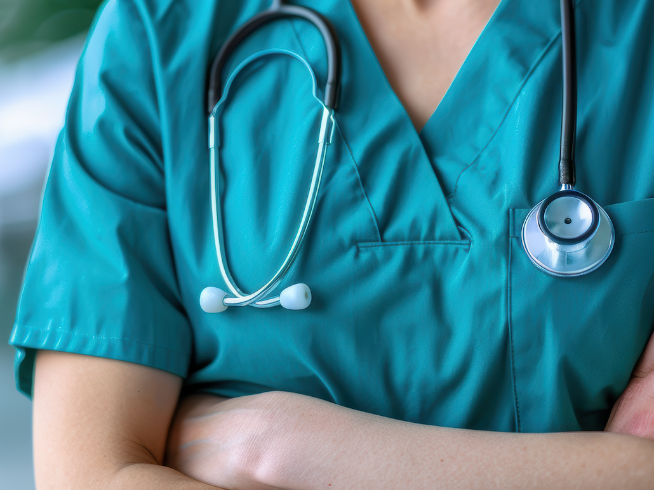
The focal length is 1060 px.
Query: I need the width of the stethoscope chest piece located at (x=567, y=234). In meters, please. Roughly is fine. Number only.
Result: 0.04
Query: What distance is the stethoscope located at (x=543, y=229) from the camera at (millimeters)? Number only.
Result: 540
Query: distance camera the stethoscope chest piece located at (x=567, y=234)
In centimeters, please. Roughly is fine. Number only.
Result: 54
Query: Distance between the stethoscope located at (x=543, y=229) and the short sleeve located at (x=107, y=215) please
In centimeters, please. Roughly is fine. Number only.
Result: 23
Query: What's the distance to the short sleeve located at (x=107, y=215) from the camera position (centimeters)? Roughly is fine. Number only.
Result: 58
